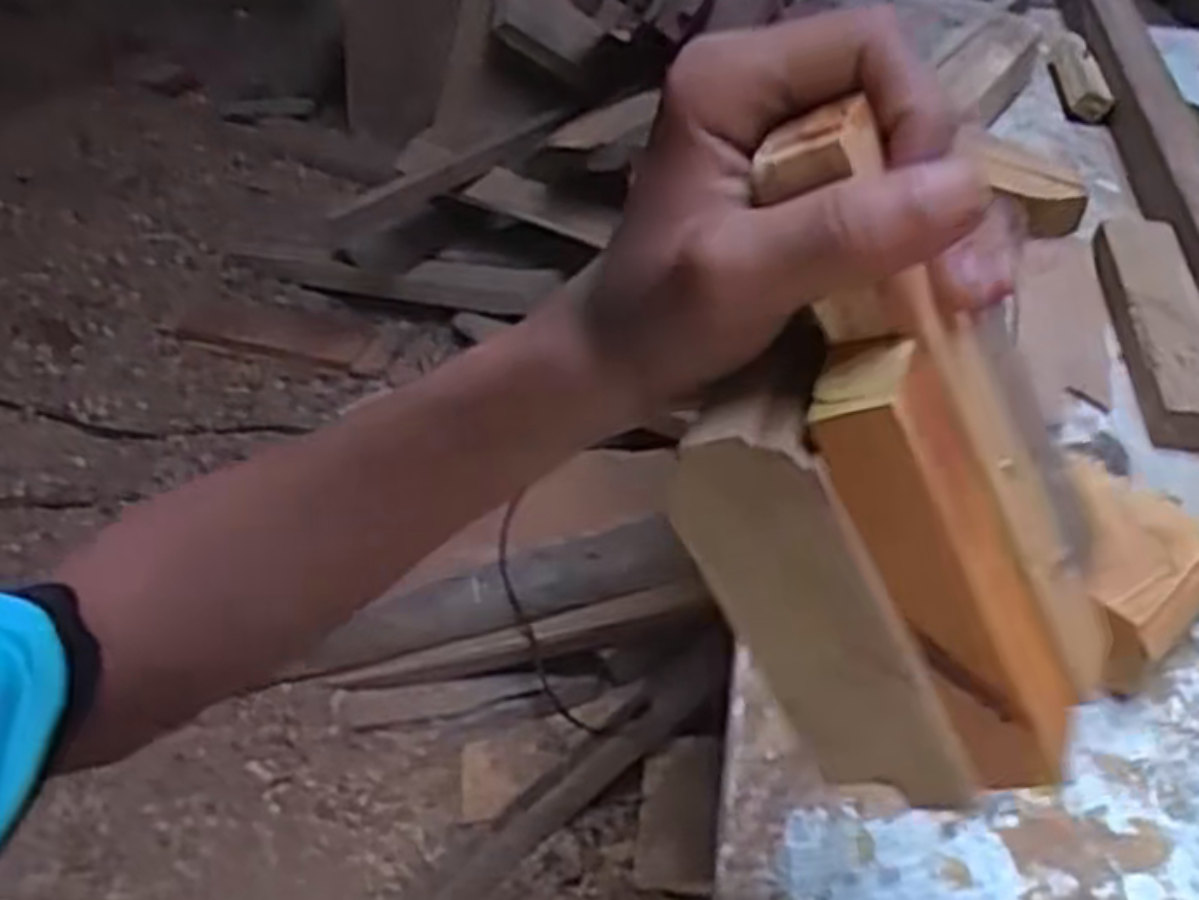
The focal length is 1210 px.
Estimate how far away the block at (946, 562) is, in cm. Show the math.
Opposite edges: (849, 348), (1057, 782)
Physical span ≈ 10.1 cm
Span in pixels = √((1057 − 849)² + (782 − 348)²) = 481 px
Distance from the camera = focal length × physical span / span in pixels = 1210 × 10.1 / 481 = 25.4 cm
